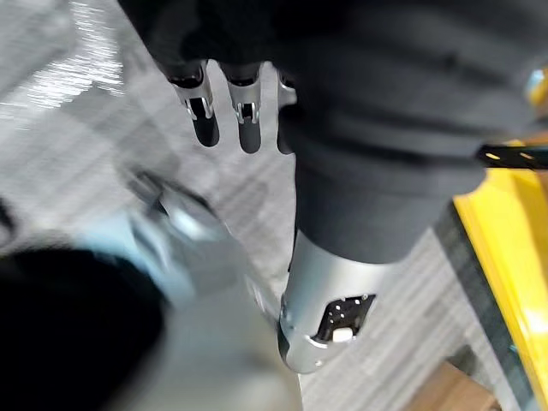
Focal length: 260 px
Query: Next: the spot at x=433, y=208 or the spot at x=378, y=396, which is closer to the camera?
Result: the spot at x=433, y=208
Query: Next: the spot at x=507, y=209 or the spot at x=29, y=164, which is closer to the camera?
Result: the spot at x=29, y=164
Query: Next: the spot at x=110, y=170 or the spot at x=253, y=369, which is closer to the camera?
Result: the spot at x=253, y=369
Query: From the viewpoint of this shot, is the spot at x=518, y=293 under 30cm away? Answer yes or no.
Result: no
